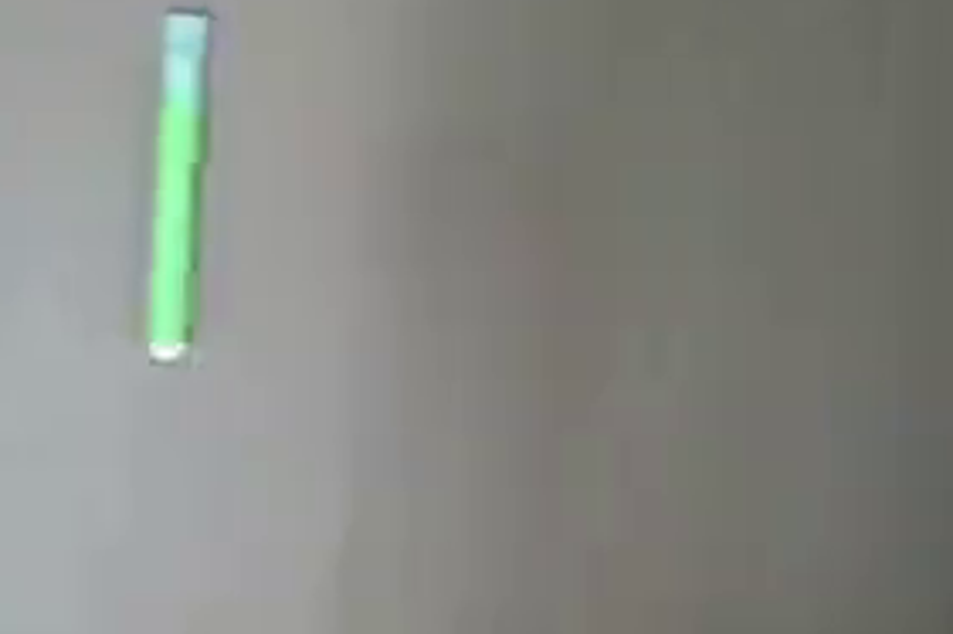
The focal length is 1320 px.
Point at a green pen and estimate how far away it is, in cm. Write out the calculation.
Position in the image: (188, 42)
Endpoints: (168, 361), (188, 13)
Apparent size = sqrt((188 - 168)**2 + (361 - 13)**2) = 349 px
Real size ~ 13.5 cm
Distance from the camera = focal length * real size / apparent size = 1320 * 13.5 / 349 = 51.1 cm
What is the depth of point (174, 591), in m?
0.566
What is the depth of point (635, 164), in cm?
51.8
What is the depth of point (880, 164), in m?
0.518
